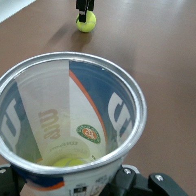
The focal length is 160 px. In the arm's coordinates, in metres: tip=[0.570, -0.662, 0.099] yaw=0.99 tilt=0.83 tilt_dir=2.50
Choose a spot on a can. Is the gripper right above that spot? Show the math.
Can: at (127, 106)
Where the gripper would land: (69, 184)
Gap right in the picture ~ 0.044 m
Gap up in the picture ~ 0.012 m
Picture right, in the arm's axes = (cos(yaw), sin(yaw)) = (cos(0.99), sin(0.99)) = (0.549, 0.836)
Picture up, in the arm's axes = (-sin(yaw), cos(yaw)) = (-0.836, 0.549)
Move = gap right * picture right + gap up * picture up = 0.044 * (0.549, 0.836) + 0.012 * (-0.836, 0.549) = (0.014, 0.043) m
New position = tip + move = (0.570, -0.662) + (0.014, 0.043) = (0.584, -0.619) m
Distance to move = sqrt(0.014**2 + 0.043**2) = 0.045 m
Lined up (within 0.02 m)? 0.045 >= 0.02, so no
